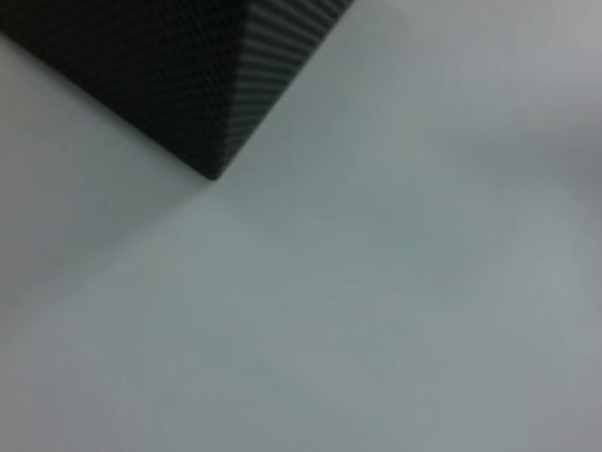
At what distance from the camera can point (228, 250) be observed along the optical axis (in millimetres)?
226

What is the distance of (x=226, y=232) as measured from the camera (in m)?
0.23

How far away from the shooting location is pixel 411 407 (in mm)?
222

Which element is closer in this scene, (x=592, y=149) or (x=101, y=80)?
(x=101, y=80)

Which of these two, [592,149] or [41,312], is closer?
[41,312]

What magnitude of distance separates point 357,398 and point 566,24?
0.12 metres

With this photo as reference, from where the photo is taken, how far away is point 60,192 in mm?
223

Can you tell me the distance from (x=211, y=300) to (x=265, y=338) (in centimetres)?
1.6

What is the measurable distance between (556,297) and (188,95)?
10.7 centimetres

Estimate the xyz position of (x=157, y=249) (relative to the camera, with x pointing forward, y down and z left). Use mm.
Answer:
(223, 6, 35)

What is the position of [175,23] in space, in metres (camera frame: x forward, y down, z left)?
(0.170, -0.038, 0.023)

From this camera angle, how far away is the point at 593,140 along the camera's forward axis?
0.821 feet

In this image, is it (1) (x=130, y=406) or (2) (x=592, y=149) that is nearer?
(1) (x=130, y=406)

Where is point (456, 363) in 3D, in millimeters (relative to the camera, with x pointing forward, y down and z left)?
(227, 34, -38)

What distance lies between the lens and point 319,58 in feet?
0.80

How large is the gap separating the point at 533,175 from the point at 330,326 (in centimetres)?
6.8

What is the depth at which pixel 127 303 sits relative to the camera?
21.8 cm

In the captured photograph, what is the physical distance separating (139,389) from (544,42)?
0.467 feet

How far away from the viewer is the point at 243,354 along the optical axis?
0.22 meters

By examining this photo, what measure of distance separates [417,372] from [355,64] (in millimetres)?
82

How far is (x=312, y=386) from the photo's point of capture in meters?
0.22
